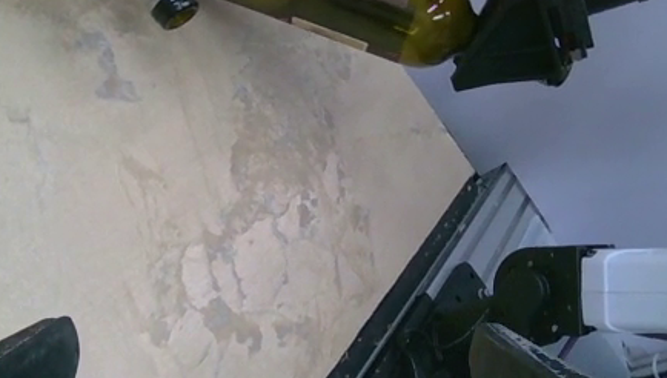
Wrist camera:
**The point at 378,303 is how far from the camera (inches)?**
21.3 inches.

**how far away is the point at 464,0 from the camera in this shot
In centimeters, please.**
49.2 centimeters.

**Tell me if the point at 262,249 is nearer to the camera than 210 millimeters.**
No.

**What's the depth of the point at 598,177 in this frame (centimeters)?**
74.9 centimeters.

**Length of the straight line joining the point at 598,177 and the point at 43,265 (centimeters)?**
60.2 centimeters.

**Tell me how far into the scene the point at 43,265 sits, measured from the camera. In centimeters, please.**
35.8 centimeters.

